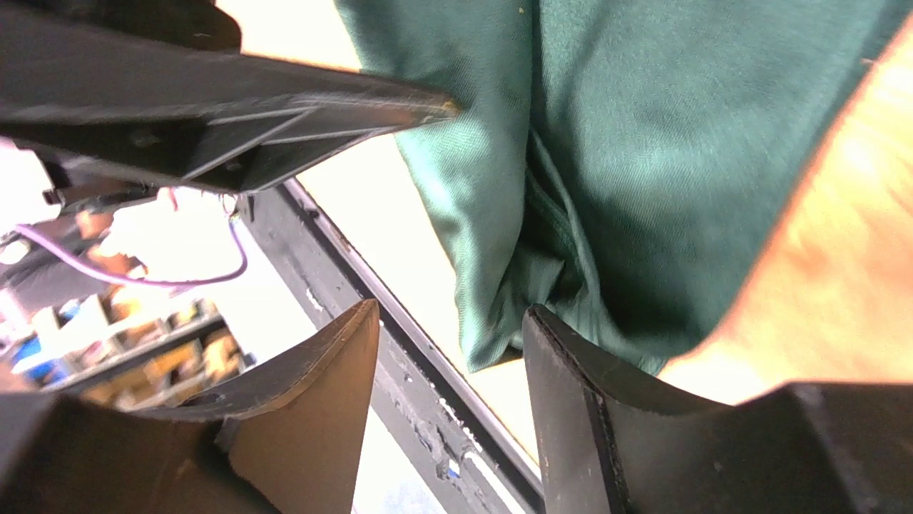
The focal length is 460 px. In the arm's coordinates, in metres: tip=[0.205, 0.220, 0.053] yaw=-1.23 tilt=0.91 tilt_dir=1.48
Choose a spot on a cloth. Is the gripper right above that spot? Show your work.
Cloth: pixel (603, 179)
Going straight down, the gripper lands at: (474, 294)
Offset right in the image ≈ 0.019 m
Offset up in the image ≈ 0.037 m
Image right, in the arm's axes = (cos(yaw), sin(yaw)) = (cos(-1.23), sin(-1.23)) = (0.334, -0.942)
Image up, in the arm's axes = (-sin(yaw), cos(yaw)) = (0.942, 0.334)
Move = offset right × image right + offset up × image up = 0.019 × (0.334, -0.942) + 0.037 × (0.942, 0.334) = (0.041, -0.006) m
Goal = tip + move = (0.205, 0.220) + (0.041, -0.006) = (0.246, 0.214) m
Distance to move = √(0.041² + (-0.006)²) = 0.041 m
Lined up (within 0.02 m)? 0.041 ≥ 0.02, so no
